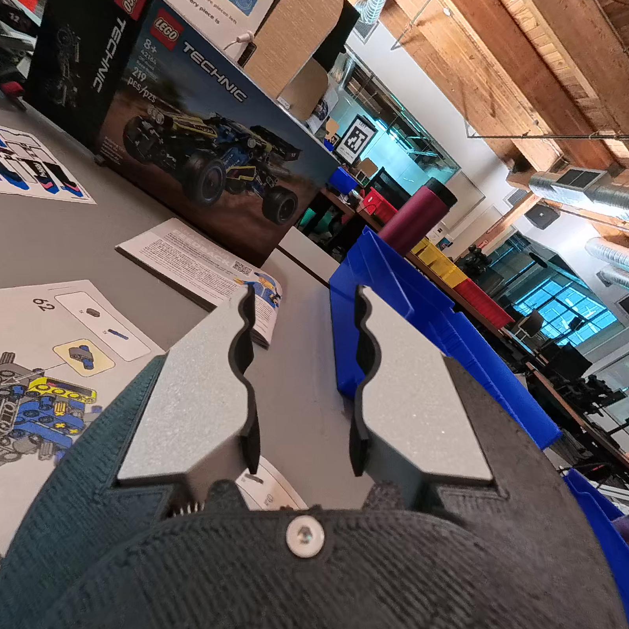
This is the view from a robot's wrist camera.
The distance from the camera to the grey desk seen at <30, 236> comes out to 18.2 centimetres.
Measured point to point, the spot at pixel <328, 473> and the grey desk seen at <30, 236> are 23.6 centimetres apart.
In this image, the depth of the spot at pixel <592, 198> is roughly 428.8 centimetres.
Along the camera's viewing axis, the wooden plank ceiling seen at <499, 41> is 418.5 centimetres out.
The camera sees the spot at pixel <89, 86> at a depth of 26.8 centimetres.
